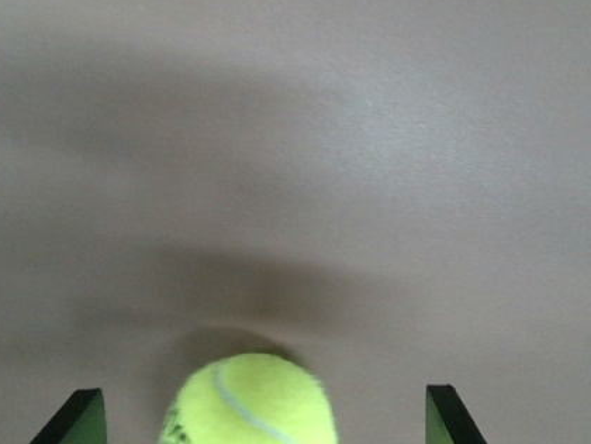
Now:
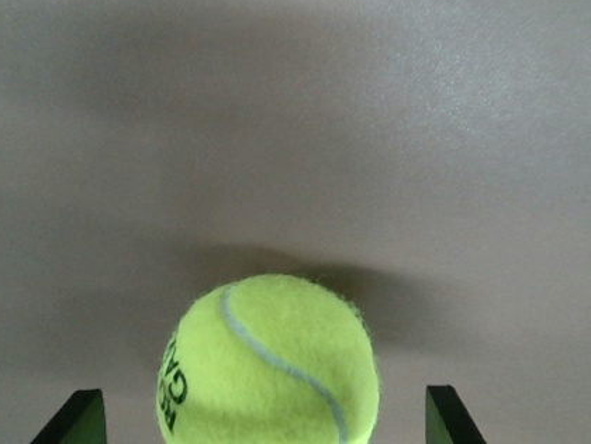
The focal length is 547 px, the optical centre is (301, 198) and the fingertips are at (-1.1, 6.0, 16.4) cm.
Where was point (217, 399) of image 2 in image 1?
out of view
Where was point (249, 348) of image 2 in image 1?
[238, 414]
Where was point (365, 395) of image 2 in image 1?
out of view
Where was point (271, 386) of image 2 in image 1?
[256, 443]
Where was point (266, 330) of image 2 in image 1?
[251, 399]
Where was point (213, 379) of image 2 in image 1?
[210, 439]
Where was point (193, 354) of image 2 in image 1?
[194, 419]
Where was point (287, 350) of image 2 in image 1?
[268, 415]
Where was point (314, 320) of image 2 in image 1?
[287, 391]
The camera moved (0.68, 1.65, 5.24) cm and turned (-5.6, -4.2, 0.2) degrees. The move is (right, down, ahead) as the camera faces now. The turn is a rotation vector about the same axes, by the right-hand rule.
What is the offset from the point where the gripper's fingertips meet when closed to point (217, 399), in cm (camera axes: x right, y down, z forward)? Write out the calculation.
In image 1: out of view, so can't triangulate
Depth ≈ 14.5 cm
Right of the camera = (x - centre x) · depth / focal length = (217 - 301) · 14.5 / 547 = -2.2 cm
Down from the camera = (y - centre y) · depth / focal length = (399 - 198) · 14.5 / 547 = 5.3 cm
From the fingertips = (right, down, depth) - fingertips = (-2.2, 5.3, 14.5) - (-1.1, 6.0, 16.4) = (-1.1, -0.7, -1.9) cm
Between the fingers? yes
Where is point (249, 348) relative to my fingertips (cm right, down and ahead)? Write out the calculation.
In image 1: (238, 414)
Lens distortion: small
Corrected for the turn = (238, 414) rotated by (5.6, 4.2, -0.2) degrees = (280, 353)
Disparity in x = 280 - 249 = 31 px
Pixels from centre = 280 - 301 = -21 px
Depth = (focal length · move right - pixels from centre · move ahead) / disparity = (547 · 0.68 - (-21) · 5.24) / 31 = (371.96 - (-110.04)) / 31 = 482 / 31 = 15.5 cm
Right of the camera = (x - centre x) · depth / focal length = (249 - 301) · 15.5 / 547 = -1.5 cm
Down from the camera = (y - centre y) · depth / focal length = (348 - 198) · 15.5 / 547 = 4.3 cm
From the fingertips = (right, down, depth) - fingertips = (-1.5, 4.3, 15.5) - (-1.1, 6.0, 16.4) = (-0.4, -1.7, -0.9) cm
Between the fingers? maybe
